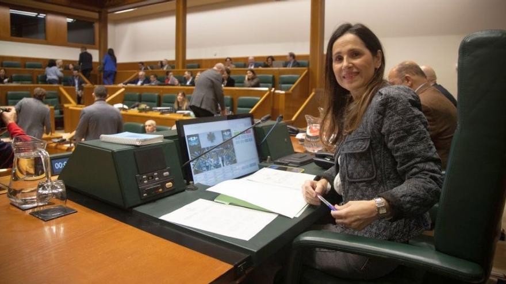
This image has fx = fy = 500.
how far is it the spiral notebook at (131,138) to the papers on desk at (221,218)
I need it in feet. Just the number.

1.2

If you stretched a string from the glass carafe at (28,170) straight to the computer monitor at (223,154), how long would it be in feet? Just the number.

2.3

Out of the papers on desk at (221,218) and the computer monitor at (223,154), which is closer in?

papers on desk

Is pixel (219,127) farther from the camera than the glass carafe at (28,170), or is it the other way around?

pixel (219,127)

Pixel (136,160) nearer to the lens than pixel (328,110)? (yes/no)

Yes.

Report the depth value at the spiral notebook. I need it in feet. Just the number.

5.0

